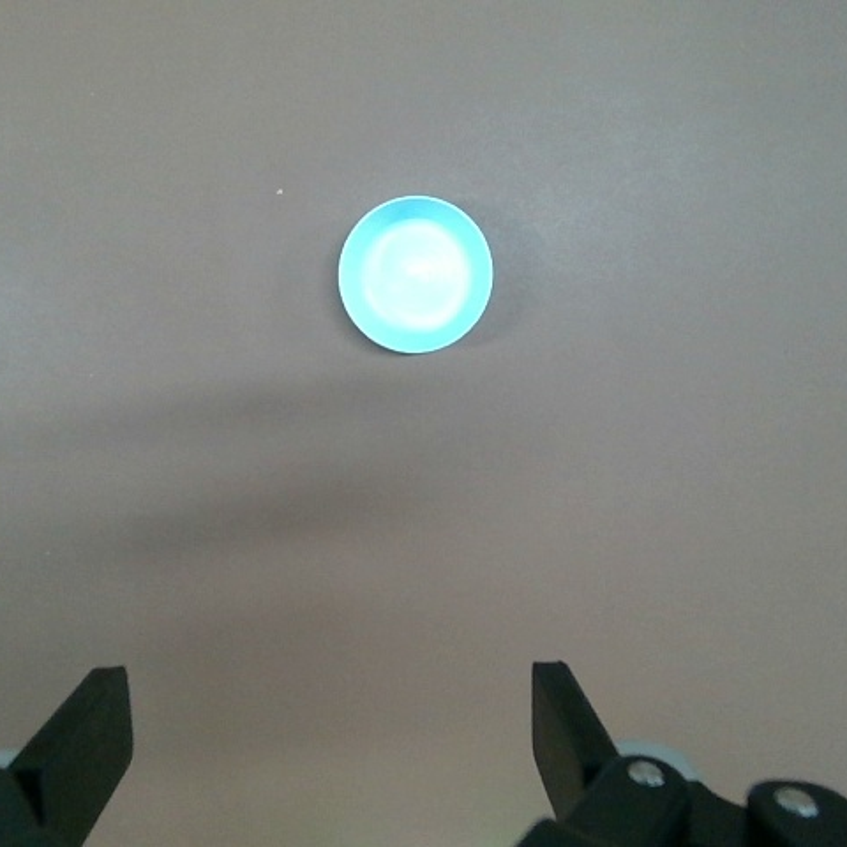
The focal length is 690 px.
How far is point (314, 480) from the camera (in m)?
0.618
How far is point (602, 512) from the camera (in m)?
0.604
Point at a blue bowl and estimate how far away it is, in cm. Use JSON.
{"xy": [417, 265], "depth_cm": 56.8}
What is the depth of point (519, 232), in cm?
56.3
